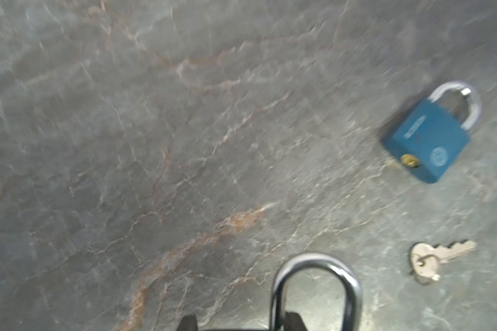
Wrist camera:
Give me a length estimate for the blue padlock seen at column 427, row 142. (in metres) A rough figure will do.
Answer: 0.07
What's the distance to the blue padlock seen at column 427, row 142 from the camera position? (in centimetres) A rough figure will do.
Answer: 14
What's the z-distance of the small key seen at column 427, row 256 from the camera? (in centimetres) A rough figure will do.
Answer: 15
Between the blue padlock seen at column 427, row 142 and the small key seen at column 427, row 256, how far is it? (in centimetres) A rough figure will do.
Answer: 7
